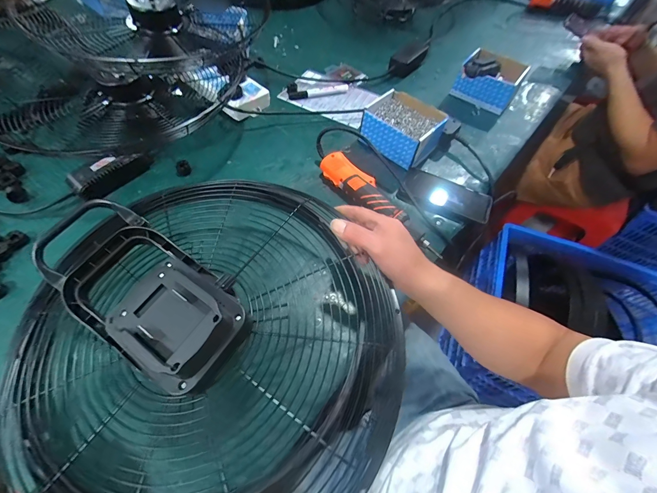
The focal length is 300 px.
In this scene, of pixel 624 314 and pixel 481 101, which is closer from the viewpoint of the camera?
pixel 481 101

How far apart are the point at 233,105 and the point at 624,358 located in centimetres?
69.6

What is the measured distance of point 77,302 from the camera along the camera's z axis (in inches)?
11.47

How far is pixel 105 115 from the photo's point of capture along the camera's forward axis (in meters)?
0.559

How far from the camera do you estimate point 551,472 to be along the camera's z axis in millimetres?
204

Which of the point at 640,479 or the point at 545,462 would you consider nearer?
the point at 640,479

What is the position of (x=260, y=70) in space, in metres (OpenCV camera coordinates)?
(-0.169, -0.439, 0.737)

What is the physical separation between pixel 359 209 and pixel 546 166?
2.762 feet

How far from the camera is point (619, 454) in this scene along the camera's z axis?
7.71 inches

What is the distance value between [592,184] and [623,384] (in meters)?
0.797

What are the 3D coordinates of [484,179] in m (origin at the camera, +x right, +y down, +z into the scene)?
(0.307, -0.132, 0.588)

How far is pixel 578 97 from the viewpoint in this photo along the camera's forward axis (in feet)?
3.704

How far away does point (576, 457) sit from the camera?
0.691ft

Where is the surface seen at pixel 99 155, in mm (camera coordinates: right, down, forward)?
(-434, -173, 558)

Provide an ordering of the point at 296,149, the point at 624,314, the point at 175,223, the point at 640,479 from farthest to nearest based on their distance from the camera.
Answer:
1. the point at 624,314
2. the point at 296,149
3. the point at 175,223
4. the point at 640,479

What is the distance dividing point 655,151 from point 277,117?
854 mm

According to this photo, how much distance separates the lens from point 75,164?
0.559 meters

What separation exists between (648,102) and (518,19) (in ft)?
1.329

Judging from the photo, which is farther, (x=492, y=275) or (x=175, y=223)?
(x=492, y=275)

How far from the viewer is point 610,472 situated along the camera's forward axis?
192mm

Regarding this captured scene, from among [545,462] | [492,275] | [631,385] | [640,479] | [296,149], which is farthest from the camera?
[492,275]

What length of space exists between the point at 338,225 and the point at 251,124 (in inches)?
16.42

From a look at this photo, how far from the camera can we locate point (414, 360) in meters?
0.547
